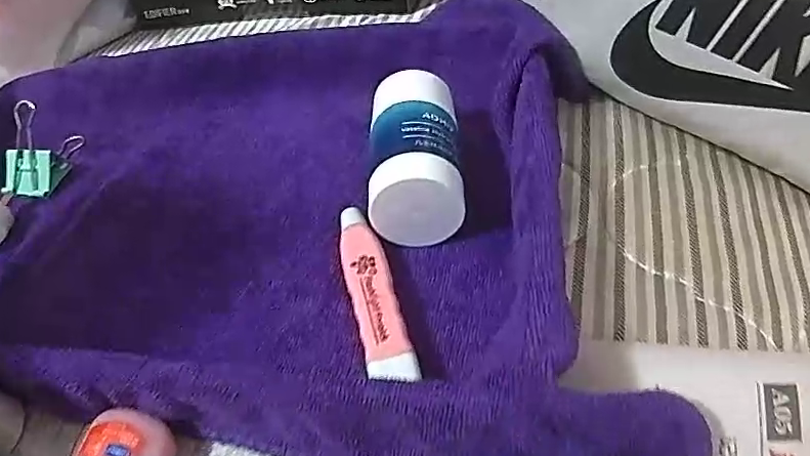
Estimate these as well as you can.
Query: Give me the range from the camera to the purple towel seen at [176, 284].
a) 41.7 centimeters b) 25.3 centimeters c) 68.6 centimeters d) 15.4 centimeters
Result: b
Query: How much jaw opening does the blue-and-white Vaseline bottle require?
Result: 3.2 centimeters
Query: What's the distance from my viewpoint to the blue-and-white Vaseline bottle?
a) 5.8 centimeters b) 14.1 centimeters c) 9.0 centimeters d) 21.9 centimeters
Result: d
